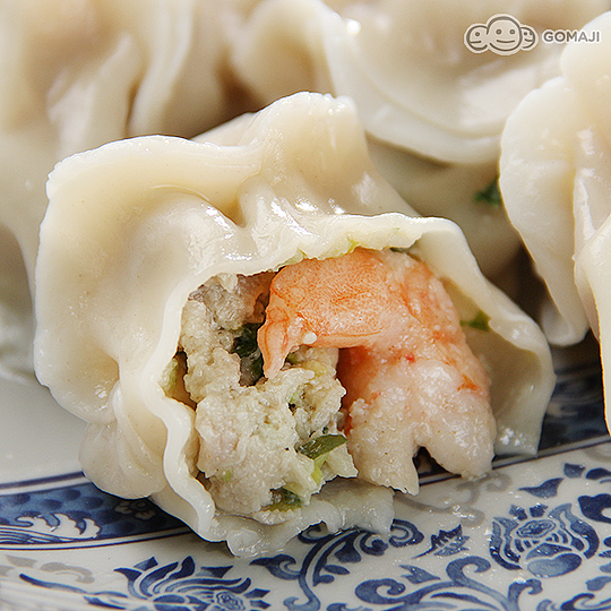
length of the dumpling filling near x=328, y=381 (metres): 0.030
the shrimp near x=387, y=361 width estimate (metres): 0.014
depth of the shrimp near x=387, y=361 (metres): 0.120
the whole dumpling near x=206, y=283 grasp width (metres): 0.041
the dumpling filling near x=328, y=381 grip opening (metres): 0.020
